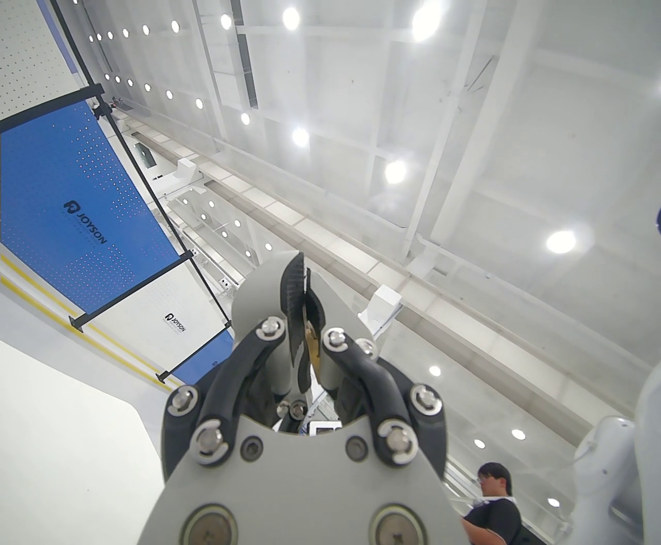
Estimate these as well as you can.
(1) Please report the distance between the lens and the spot at <309, 51>.
Options: 891 cm | 546 cm | 335 cm
Solution: 335 cm
(2) Taking the spot at <541, 75> as the closer one, how much farther is the spot at <541, 194>?
Options: 12 cm | 56 cm | 5 cm | 25 cm
Solution: 56 cm
(3) Measure the spot at <552, 74> to the spot at <573, 356>, straight line.
Options: 217 cm | 348 cm | 135 cm
Solution: 348 cm
